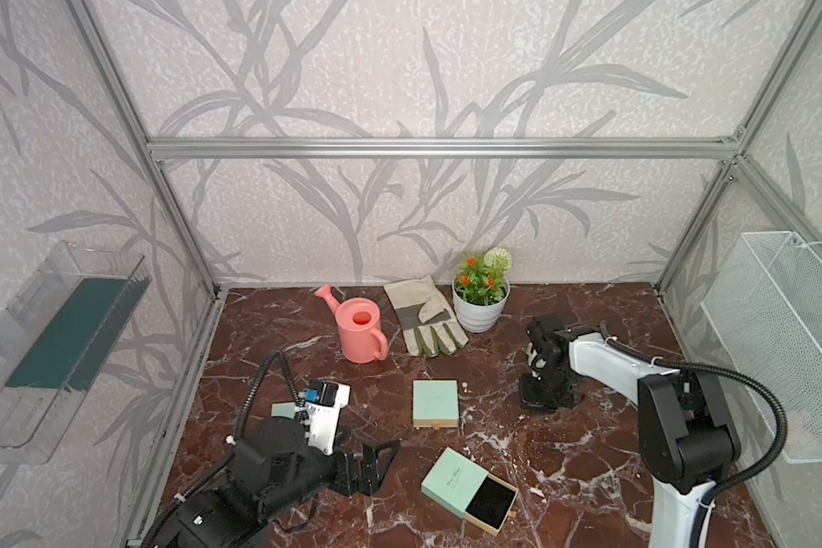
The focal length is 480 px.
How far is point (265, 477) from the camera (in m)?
0.512
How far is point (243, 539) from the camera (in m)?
0.489
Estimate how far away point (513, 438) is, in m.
0.964
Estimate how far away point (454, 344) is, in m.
1.093
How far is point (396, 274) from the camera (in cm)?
124.6
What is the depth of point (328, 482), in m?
0.599
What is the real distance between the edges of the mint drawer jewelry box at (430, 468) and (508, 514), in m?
0.160
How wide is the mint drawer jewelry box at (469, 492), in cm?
9.4
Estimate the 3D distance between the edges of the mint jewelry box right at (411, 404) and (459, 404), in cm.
9.8
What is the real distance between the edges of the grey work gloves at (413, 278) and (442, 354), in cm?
24.3
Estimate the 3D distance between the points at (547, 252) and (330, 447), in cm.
82.3
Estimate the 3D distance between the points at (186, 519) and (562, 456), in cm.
69.4
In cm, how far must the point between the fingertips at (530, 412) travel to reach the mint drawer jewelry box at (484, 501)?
23.2
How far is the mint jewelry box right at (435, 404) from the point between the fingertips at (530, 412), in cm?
20.0
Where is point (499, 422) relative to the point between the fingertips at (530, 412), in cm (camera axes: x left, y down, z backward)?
6.6, 2.0, 0.6
